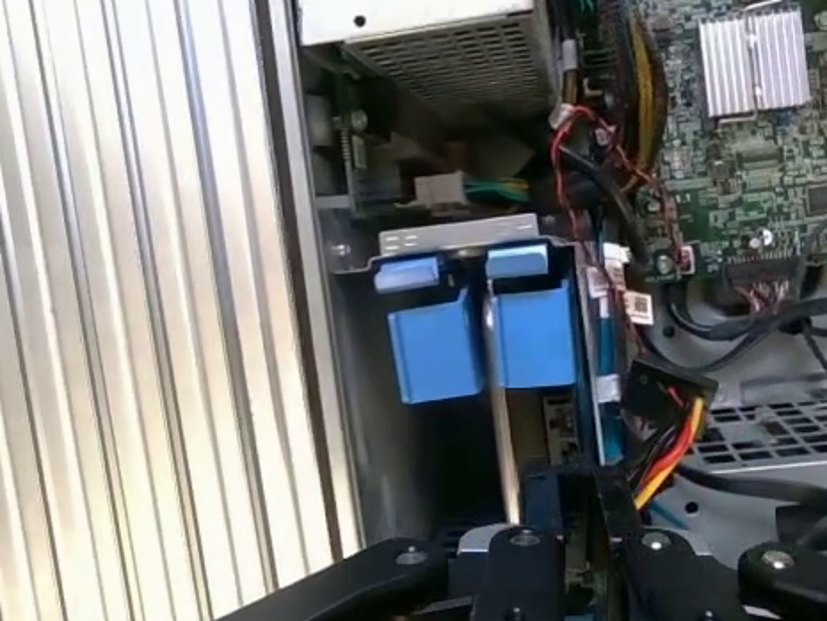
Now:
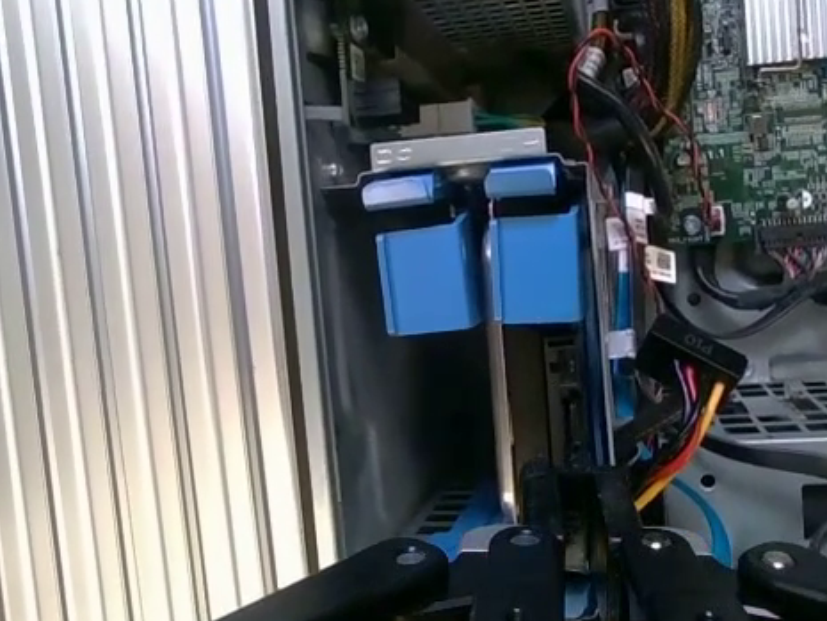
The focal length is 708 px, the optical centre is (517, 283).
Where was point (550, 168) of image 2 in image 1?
[543, 250]
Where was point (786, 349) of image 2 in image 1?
[755, 373]
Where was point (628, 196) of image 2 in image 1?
[606, 247]
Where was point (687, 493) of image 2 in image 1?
[672, 521]
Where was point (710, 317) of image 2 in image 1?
[684, 349]
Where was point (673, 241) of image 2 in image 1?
[648, 281]
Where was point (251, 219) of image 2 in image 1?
[244, 272]
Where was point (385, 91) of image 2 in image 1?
[387, 178]
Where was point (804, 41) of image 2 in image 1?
[759, 94]
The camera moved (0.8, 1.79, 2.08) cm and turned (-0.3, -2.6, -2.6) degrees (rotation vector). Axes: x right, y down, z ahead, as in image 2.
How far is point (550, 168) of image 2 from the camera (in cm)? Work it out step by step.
Same point in image 1: (543, 250)
Lens distortion: small
Without the rotation = (543, 250) rotated by (0.3, 2.6, 2.6) degrees = (577, 248)
Parallax in y = 248 − 168 = 80 px
Pixels from centre = 248 − 283 = -35 px
Depth = (focal length × move down − pixels from centre × move ahead) ÷ parallax = (708 × 1.79 − (-35) × 2.08) ÷ 80 = (1267.32 − (-72.8)) ÷ 80 = 1340.12 ÷ 80 = 16.8 cm
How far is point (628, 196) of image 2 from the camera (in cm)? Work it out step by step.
Same point in image 1: (606, 247)
Lens distortion: small
Without the rotation = (606, 247) rotated by (0.3, 2.6, 2.6) degrees = (641, 248)
Parallax in y = 248 − 196 = 52 px
Pixels from centre = 248 − 283 = -35 px
Depth = (focal length × move down − pixels from centre × move ahead) ÷ parallax = (708 × 1.79 − (-35) × 2.08) ÷ 52 = (1267.32 − (-72.8)) ÷ 52 = 1340.12 ÷ 52 = 25.8 cm
